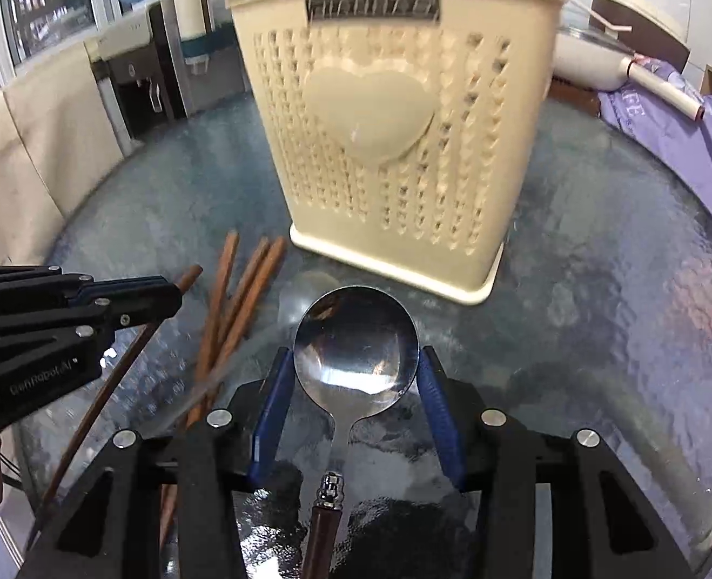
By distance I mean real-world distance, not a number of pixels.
Distance of the spot at pixel x=162, y=34 relative to the spot at pixel x=372, y=162? Answer: 815mm
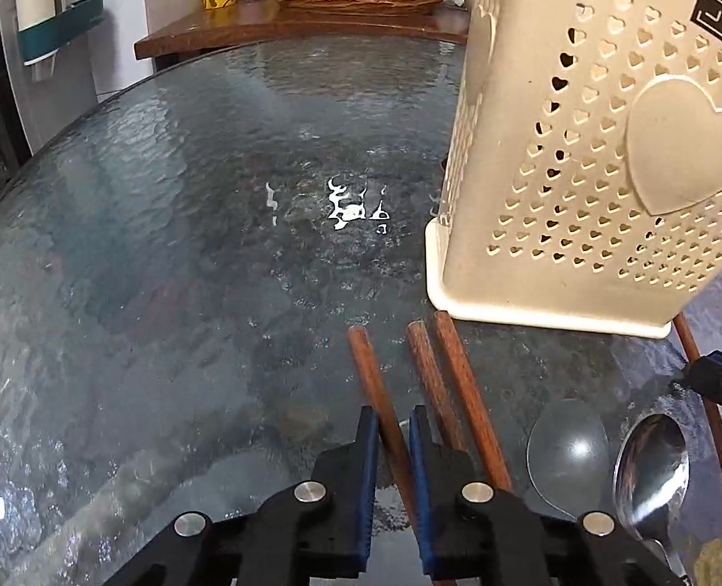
Distance of the spot at pixel x=651, y=303 relative to the spot at pixel x=247, y=246? Answer: 191mm
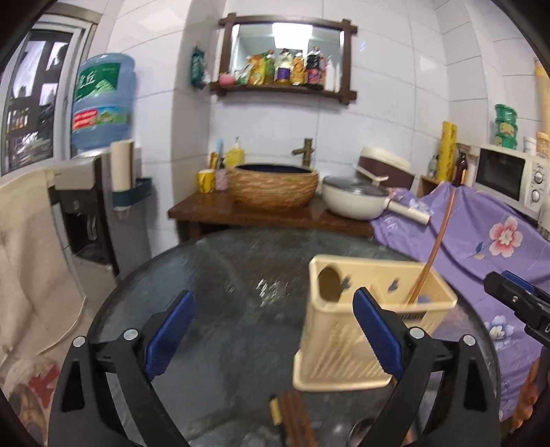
Distance of the spot at pixel x=207, y=275 relative to the spot at pixel x=284, y=181? Answer: 440mm
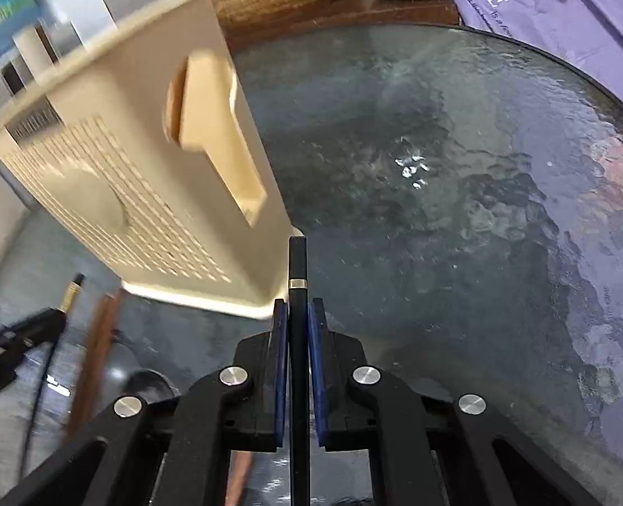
Distance of the spot at pixel x=186, y=331 relative to the spot at pixel x=248, y=120? Answer: 129mm
